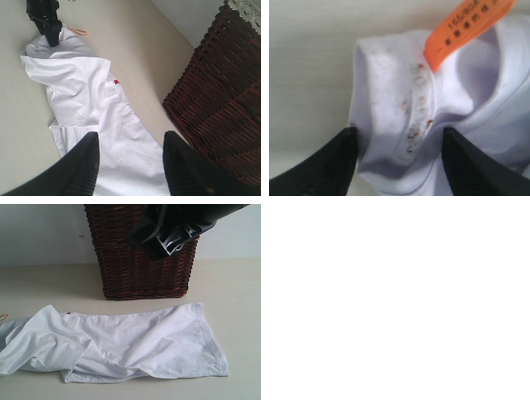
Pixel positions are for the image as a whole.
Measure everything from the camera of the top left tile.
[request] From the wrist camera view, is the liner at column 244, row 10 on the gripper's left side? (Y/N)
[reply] N
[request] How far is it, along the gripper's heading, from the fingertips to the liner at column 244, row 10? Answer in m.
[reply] ~0.194 m
